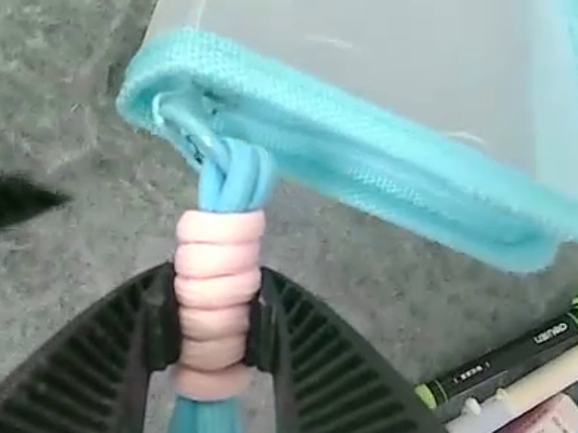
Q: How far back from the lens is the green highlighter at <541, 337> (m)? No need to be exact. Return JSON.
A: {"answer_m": 0.29}
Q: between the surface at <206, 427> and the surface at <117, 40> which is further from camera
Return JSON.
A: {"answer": "surface at <117, 40>"}
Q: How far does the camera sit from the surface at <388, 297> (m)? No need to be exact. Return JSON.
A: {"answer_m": 0.29}
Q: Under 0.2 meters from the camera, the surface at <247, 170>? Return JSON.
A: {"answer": true}
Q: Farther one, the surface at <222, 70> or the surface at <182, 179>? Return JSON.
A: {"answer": "surface at <182, 179>"}
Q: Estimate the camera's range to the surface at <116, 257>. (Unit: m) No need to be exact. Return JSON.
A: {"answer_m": 0.26}
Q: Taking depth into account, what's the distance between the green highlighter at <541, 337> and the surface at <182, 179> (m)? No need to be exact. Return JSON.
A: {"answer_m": 0.17}
